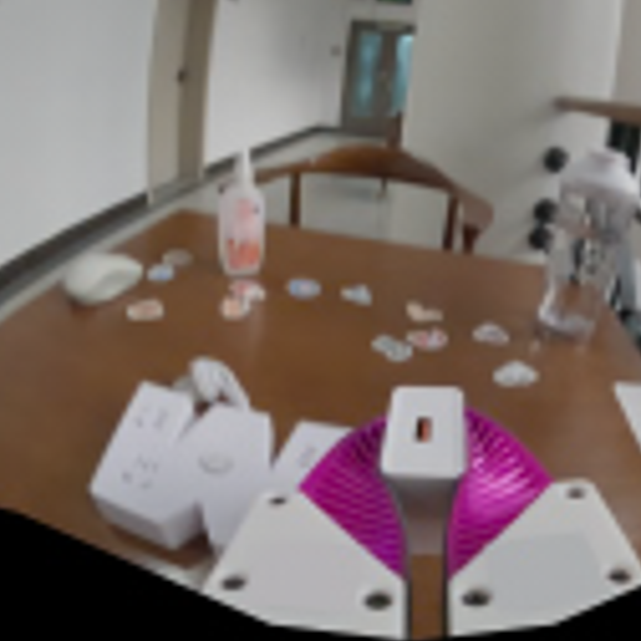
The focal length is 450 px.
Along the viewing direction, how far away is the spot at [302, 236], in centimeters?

Approximately 67.2 centimeters.

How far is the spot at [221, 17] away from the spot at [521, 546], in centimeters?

Approximately 429.8 centimeters.

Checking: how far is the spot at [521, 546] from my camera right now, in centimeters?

Approximately 7.6 centimeters.

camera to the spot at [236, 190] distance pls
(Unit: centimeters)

Approximately 48.8 centimeters.

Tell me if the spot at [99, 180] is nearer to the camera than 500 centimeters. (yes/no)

Yes.

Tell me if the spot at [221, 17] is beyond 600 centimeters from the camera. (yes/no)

No.

